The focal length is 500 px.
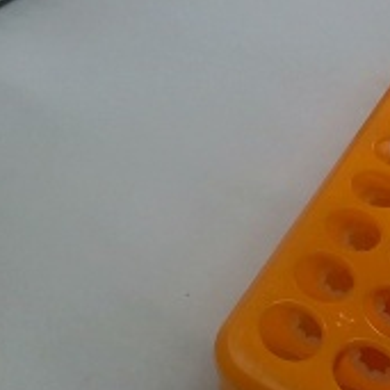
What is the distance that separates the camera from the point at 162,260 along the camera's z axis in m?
0.225

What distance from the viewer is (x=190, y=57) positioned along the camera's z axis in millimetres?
341

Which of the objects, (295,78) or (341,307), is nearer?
(341,307)

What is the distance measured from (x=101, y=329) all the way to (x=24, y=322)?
0.111ft

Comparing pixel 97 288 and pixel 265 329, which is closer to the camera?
pixel 265 329

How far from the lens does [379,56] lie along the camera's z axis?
33.6cm

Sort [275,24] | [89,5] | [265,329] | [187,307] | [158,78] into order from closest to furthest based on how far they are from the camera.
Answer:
[265,329], [187,307], [158,78], [275,24], [89,5]

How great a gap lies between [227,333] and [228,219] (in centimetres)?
9.9

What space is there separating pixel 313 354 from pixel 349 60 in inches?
9.44

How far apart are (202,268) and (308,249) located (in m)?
0.066

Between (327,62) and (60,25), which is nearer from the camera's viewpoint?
(327,62)

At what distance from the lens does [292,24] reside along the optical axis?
0.368 m

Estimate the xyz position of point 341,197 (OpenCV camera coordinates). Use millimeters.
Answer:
(51, 1, 183)

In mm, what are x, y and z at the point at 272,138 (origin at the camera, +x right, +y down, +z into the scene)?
(42, -32, 282)

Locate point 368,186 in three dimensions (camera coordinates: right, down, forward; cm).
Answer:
(6.3, -0.3, 19.0)

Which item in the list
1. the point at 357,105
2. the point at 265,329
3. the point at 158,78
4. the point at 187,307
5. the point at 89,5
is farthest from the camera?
the point at 89,5

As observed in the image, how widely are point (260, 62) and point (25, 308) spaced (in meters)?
0.219

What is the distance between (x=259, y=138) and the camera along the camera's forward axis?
282 millimetres

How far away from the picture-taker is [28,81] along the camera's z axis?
327 mm

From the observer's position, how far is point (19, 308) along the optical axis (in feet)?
0.682

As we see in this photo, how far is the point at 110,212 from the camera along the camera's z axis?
0.804 ft

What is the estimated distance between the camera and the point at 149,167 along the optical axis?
267 mm

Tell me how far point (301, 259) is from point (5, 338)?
124 mm
